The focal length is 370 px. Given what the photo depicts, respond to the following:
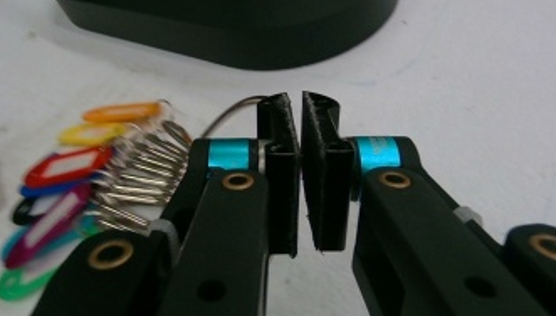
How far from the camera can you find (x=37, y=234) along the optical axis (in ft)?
0.52

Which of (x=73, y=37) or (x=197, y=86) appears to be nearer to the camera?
(x=197, y=86)

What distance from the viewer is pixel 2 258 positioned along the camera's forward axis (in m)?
0.17

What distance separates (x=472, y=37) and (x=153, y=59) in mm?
196

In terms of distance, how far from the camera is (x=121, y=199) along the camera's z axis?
0.17 metres

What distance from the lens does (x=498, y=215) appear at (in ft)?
0.47

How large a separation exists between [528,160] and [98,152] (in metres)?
0.19

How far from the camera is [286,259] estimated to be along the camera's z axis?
0.15 m

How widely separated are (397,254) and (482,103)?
14.1cm

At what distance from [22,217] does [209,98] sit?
11.3cm

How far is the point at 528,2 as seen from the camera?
0.21 meters

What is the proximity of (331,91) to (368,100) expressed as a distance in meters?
0.02

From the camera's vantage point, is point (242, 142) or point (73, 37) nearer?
point (242, 142)

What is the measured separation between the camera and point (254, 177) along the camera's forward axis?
0.254 ft

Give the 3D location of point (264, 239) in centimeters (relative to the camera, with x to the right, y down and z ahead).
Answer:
(-0.2, 1.4, 6.3)

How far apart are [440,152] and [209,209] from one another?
0.420 ft

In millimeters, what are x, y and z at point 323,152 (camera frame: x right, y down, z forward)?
(10, -1, 85)

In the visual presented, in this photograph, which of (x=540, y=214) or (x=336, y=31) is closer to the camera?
(x=540, y=214)

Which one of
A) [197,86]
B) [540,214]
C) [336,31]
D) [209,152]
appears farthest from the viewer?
[197,86]

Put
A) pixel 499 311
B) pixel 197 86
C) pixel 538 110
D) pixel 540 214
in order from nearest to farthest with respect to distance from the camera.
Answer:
pixel 499 311
pixel 540 214
pixel 538 110
pixel 197 86

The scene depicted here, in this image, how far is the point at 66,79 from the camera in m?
0.25

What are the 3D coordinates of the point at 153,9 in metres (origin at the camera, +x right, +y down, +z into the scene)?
(-0.098, -0.117, 0.280)

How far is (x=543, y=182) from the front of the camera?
14.7cm
